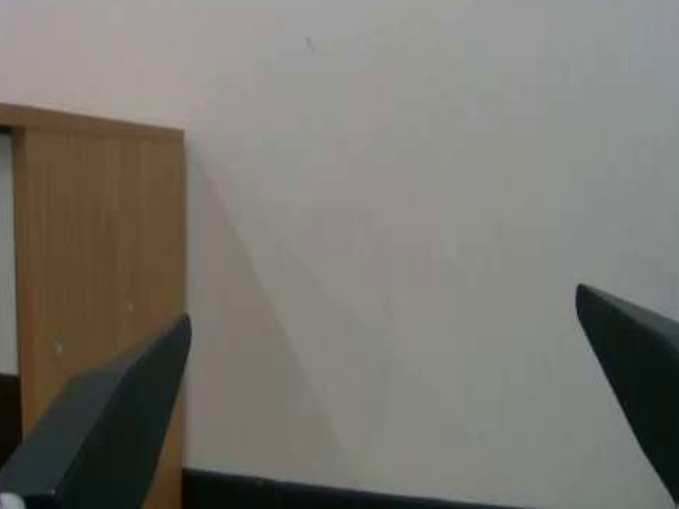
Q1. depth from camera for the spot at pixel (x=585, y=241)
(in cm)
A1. About 67 centimeters.

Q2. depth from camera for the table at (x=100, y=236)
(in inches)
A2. About 19 inches.

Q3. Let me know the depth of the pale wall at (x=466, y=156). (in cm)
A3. About 67 centimeters.

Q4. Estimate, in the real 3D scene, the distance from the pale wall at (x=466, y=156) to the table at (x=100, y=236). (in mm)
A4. About 464 millimeters.

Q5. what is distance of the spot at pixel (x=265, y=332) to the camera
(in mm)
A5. About 717 millimeters.

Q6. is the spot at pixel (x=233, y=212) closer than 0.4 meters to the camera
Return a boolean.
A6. False

